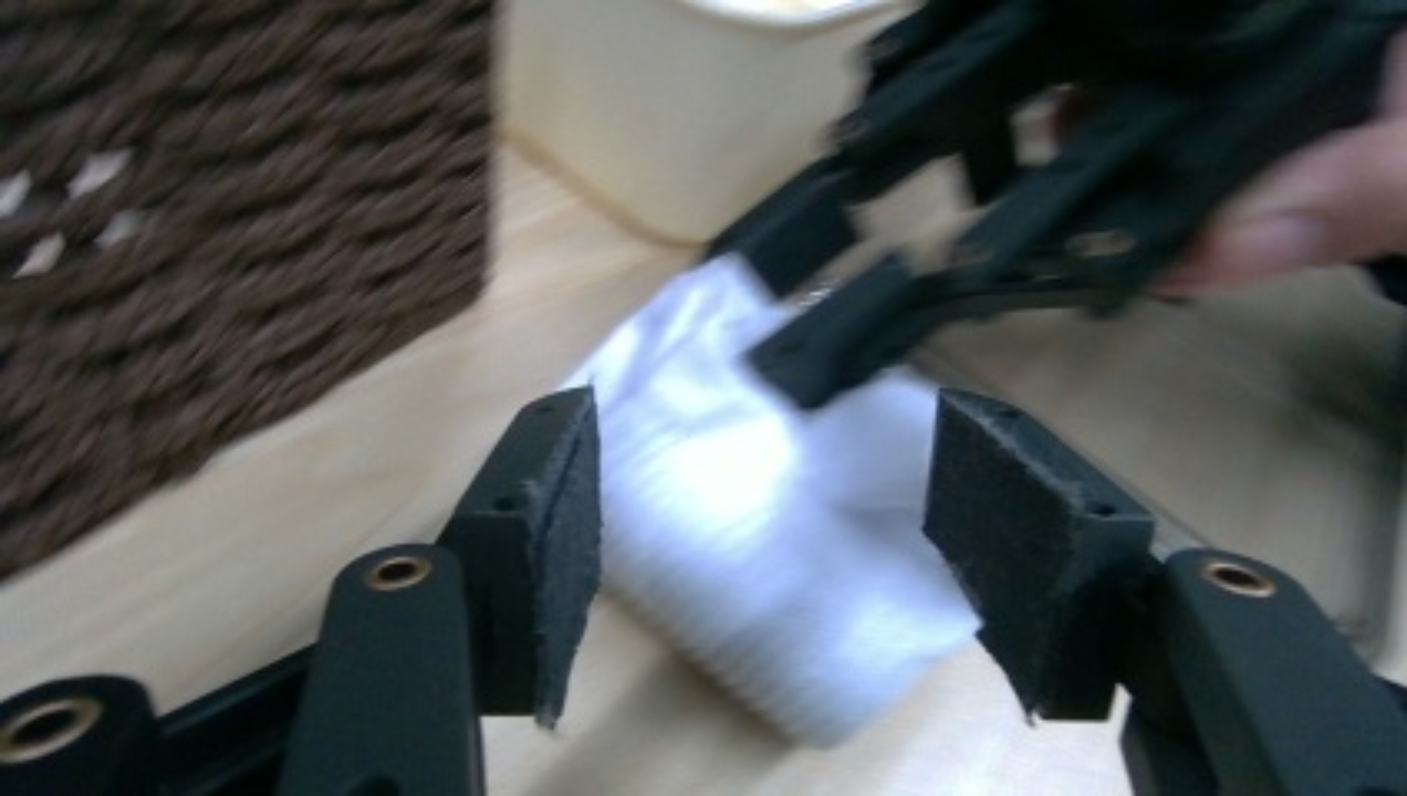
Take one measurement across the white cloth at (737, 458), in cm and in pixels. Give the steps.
Physical size ~ 8.5 cm
Opposite edges: (606, 345), (955, 646)
Apparent size = sqrt((955 - 606)**2 + (646 - 345)**2) = 461 px
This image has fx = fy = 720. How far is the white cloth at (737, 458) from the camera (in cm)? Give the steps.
Depth = focal length * physical size / apparent size = 720 * 8.5 / 461 = 13.3 cm
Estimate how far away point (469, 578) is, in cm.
7.0
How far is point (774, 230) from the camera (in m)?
0.157
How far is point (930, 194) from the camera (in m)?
0.288
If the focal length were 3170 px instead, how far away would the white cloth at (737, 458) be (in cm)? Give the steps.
Depth = focal length * physical size / apparent size = 3170 * 8.5 / 461 = 58.4 cm
